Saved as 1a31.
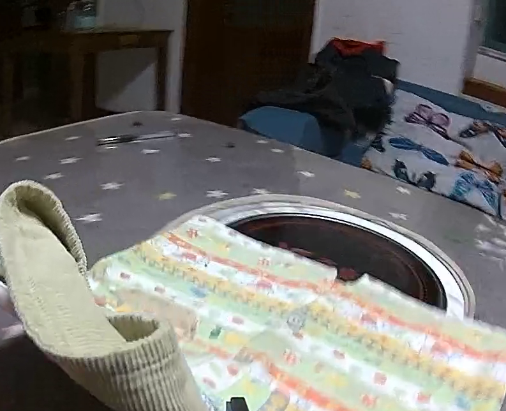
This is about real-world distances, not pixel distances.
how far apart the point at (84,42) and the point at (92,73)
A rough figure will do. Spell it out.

Eighty-eight centimetres

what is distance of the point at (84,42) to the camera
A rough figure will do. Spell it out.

Two hundred forty-six centimetres

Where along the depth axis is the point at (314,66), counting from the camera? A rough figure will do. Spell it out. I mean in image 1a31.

One hundred ninety-seven centimetres

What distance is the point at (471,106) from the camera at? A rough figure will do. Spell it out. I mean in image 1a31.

One hundred ninety-nine centimetres

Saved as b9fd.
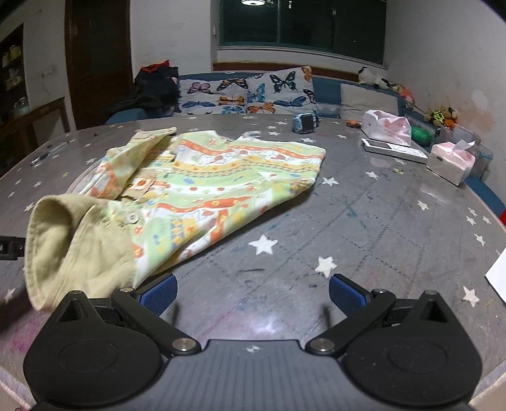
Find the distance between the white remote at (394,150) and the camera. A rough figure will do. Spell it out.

Forty-one centimetres

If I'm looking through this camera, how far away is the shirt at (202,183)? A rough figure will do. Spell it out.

Twenty-nine centimetres

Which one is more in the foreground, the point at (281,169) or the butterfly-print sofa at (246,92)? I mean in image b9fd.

The point at (281,169)

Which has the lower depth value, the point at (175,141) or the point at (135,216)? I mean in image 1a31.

The point at (135,216)

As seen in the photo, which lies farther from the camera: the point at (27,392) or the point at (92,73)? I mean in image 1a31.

The point at (92,73)

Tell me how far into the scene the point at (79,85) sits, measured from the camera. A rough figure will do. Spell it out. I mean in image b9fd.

One hundred seventy-seven centimetres

